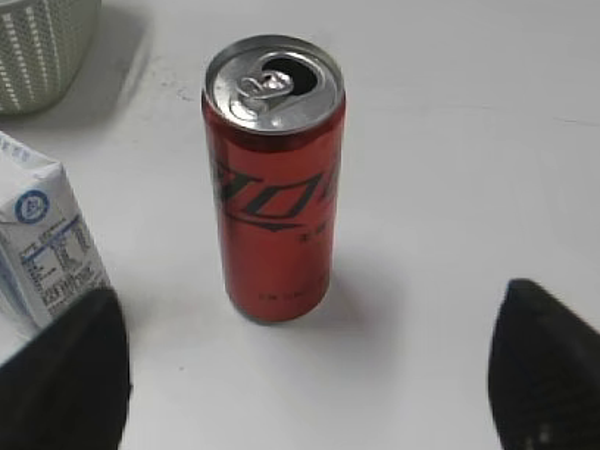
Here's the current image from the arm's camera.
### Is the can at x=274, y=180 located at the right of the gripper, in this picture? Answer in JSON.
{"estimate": false}

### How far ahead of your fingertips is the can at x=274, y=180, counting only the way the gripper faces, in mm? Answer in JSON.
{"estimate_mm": 138}

